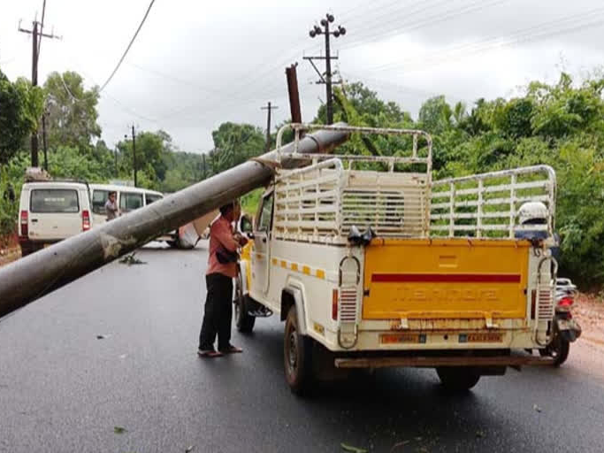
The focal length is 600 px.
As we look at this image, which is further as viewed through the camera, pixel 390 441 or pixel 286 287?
pixel 286 287

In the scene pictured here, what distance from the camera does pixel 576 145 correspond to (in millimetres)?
13040

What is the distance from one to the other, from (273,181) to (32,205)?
11333mm

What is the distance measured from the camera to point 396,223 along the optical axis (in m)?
7.08

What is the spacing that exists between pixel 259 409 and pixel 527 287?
2.33 metres

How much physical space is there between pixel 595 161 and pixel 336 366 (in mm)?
8810

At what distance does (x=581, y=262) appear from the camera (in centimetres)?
1111

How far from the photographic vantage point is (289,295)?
5.60 metres

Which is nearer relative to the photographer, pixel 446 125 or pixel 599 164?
pixel 599 164

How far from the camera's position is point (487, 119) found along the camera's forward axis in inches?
759

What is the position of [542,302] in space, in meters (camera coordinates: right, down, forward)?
(1.85, 0.58, 4.70)

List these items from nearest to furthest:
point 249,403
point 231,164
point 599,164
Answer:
1. point 249,403
2. point 599,164
3. point 231,164

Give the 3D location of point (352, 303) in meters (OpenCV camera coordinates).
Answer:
(0.36, 0.55, 4.33)

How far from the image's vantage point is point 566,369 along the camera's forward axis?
6360 millimetres

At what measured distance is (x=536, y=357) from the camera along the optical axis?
4.62 m

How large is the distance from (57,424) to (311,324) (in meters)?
2.07

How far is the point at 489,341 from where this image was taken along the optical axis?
15.2ft

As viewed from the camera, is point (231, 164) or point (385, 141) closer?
point (385, 141)

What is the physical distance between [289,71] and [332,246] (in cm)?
590

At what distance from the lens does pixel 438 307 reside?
4.53 meters

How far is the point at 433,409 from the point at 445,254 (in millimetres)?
1368

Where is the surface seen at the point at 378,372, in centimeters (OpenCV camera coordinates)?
(77, 148, 612)

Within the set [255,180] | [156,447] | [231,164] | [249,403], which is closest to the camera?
[156,447]
